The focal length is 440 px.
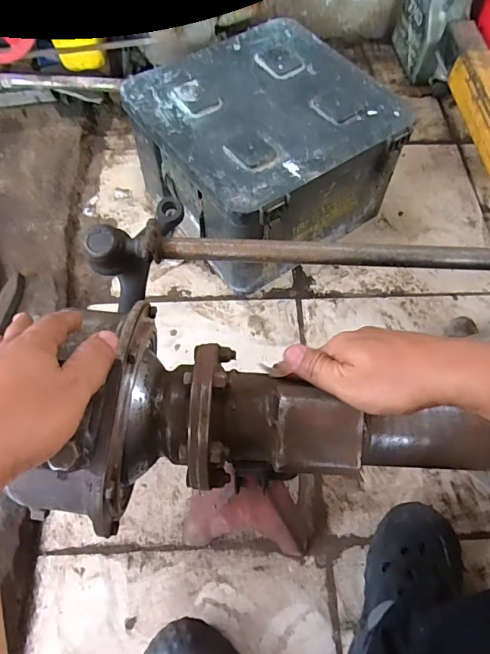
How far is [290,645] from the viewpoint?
1.803ft

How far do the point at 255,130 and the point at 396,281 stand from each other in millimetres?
374

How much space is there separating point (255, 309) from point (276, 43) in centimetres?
46.4

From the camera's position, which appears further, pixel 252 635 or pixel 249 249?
pixel 252 635

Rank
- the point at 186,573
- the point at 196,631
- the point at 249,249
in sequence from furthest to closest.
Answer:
the point at 186,573
the point at 196,631
the point at 249,249

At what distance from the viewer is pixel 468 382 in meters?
0.261

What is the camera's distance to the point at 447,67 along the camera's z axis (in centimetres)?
92.7

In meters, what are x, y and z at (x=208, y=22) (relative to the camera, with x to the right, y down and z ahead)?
(-0.070, -0.588, 0.844)

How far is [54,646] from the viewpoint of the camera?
0.544m

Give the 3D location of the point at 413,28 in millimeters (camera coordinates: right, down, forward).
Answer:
(375, -666, 976)

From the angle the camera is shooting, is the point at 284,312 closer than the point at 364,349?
No

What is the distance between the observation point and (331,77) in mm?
732

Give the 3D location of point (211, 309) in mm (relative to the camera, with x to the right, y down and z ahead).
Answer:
(-60, -31, 782)

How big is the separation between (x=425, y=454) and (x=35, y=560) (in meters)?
0.532

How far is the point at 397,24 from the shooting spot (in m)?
1.046

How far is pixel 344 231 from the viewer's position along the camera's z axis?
0.830 m

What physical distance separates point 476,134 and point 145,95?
1.987 feet

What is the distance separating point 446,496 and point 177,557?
39.3 cm

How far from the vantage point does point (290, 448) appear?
1.074 ft

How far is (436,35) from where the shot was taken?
92.7 centimetres

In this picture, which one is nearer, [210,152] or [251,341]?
[210,152]

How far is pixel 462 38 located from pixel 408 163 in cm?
24.7

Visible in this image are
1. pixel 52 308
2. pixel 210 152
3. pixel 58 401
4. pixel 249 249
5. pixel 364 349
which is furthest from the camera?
pixel 52 308
